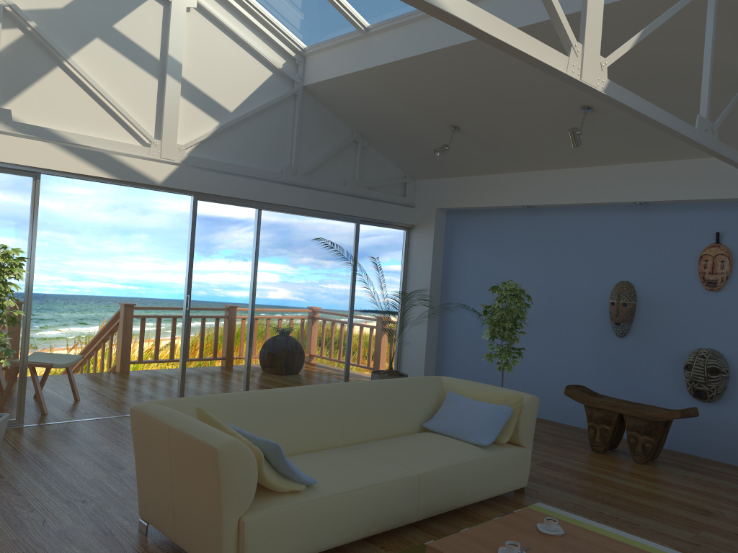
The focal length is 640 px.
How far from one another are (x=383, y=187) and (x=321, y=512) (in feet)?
16.6

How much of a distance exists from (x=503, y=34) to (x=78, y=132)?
158 inches

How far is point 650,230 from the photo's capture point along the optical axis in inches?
233

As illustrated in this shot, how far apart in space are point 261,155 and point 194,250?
1203 mm

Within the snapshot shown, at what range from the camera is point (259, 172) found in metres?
6.27

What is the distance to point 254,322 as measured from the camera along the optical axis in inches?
250

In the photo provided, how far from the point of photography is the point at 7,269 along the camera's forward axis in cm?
401

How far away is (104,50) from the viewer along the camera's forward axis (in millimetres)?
5246

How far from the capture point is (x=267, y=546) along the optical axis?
2.73 metres

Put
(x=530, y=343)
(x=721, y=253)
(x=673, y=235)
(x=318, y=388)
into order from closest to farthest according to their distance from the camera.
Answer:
(x=318, y=388) → (x=721, y=253) → (x=673, y=235) → (x=530, y=343)

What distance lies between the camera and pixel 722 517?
4022 mm

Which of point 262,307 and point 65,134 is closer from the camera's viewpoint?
point 65,134

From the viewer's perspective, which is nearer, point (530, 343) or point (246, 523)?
point (246, 523)

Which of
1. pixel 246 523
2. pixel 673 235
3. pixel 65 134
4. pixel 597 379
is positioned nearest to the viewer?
pixel 246 523

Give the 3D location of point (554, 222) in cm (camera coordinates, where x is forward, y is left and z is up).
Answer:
(663, -193, 56)

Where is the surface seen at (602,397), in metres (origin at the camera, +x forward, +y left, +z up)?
(5.59, -2.04, -1.06)

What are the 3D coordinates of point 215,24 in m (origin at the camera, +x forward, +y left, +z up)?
(5.92, 1.42, 2.34)

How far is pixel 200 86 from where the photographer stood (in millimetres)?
5847

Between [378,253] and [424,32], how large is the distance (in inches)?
111

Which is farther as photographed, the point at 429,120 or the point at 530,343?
the point at 530,343

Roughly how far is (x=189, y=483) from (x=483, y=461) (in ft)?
5.86

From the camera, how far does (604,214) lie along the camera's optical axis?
6.24 m

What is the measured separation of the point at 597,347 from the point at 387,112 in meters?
3.13
